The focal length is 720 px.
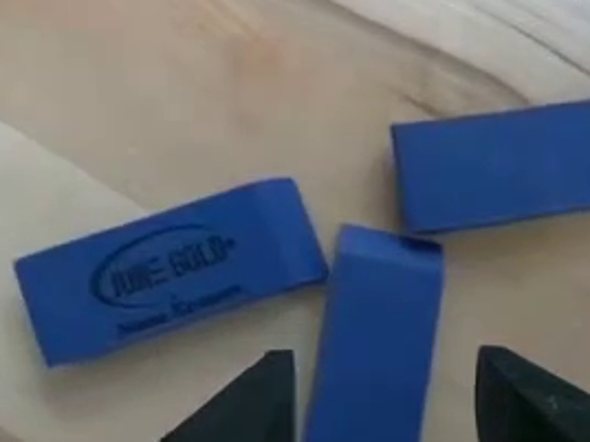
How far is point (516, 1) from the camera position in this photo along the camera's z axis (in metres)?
0.146

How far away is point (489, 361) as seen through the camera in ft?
0.351

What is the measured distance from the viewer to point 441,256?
13.0 cm

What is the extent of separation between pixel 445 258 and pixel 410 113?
29 mm

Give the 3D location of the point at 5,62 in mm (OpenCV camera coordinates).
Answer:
(-53, -29, 137)

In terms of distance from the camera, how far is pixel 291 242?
12.8 cm

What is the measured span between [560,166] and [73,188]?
0.293 feet

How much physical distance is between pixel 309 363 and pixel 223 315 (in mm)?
18

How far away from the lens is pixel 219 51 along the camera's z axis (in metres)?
0.140

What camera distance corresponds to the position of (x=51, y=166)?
133 mm

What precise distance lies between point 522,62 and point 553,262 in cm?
4.1

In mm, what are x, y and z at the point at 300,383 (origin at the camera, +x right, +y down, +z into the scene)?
(1, 29, 127)

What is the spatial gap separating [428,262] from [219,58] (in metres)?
0.055

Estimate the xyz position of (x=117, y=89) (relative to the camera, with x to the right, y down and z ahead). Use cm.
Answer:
(-3.3, -2.4, 13.7)

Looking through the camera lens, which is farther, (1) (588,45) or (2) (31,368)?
(1) (588,45)

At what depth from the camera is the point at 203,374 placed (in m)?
0.126

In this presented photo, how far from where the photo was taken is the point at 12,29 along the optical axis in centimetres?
13.9

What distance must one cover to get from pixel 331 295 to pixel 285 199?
0.063ft

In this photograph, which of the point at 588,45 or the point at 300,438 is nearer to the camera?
the point at 300,438

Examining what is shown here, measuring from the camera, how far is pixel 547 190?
5.13 inches
